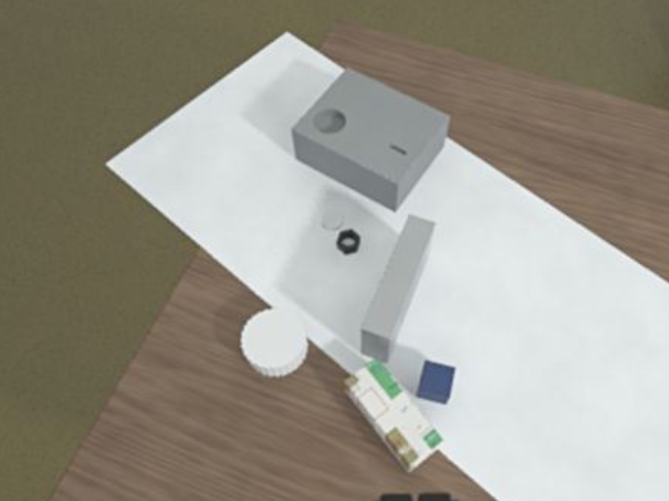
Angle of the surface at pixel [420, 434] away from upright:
90°
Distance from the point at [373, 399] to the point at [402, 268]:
101mm
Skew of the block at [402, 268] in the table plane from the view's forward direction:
27°
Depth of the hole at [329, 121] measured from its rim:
10mm
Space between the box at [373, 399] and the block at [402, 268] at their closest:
6mm
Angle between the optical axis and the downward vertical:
30°
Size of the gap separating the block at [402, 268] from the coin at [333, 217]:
61mm
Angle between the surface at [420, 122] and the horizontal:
0°
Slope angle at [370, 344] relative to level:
90°
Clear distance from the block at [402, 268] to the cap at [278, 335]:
44mm
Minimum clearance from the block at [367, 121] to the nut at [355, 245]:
41mm
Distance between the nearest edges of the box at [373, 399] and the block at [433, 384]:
10mm
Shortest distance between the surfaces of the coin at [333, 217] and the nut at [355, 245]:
9mm
